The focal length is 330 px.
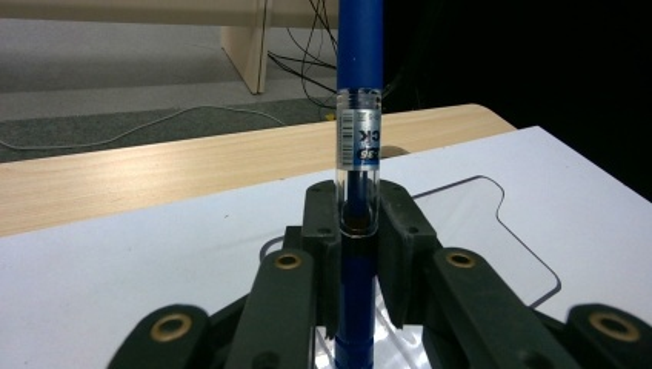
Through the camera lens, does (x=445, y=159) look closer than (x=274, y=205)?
No

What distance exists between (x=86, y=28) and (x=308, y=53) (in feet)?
4.065

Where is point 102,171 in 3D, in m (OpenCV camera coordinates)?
(-0.190, -0.012, 0.282)

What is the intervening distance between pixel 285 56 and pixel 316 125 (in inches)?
70.11

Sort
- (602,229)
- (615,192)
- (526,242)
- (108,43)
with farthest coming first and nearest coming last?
(108,43) → (615,192) → (602,229) → (526,242)

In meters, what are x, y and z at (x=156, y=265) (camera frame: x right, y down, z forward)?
(-0.107, 0.051, 0.210)

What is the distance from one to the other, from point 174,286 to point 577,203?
0.396 metres

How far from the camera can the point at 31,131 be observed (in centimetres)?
120.8

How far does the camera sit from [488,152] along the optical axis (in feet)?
1.296

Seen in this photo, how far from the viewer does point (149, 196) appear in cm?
27.4

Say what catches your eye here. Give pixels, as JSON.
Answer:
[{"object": "pen", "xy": [362, 125]}]

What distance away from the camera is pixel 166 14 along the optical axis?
1231 millimetres

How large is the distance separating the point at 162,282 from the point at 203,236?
41 millimetres

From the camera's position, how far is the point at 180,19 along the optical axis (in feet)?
4.163

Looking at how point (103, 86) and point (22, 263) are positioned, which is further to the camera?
point (103, 86)

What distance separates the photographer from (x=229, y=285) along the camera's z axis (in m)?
0.210

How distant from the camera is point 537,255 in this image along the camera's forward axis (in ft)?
0.941

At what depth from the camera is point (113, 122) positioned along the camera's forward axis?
52.46 inches
